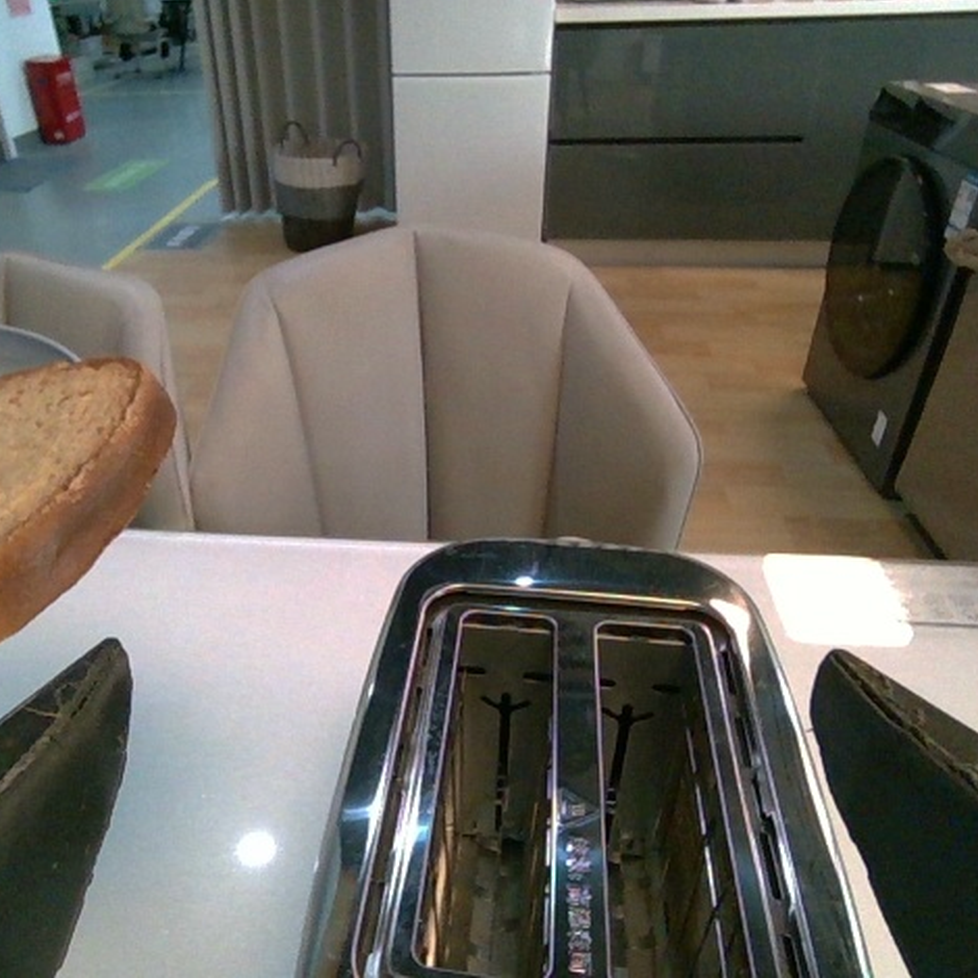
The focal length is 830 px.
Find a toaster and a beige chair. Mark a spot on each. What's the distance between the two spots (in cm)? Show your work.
Toaster: pixel (569, 770), depth ≈ 26.7 cm
Beige chair: pixel (444, 385), depth ≈ 88.1 cm
Difference in the image plane ≈ 20.0 cm
Depth difference = 88.1 - 26.7 = 61.4 cm
Straight-line distance = √(difference in the image plane² + depth difference²) = √(20.0² + 61.4²) = 64.6 cm
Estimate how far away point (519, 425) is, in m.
0.882
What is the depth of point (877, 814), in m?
0.088
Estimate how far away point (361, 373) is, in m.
0.860
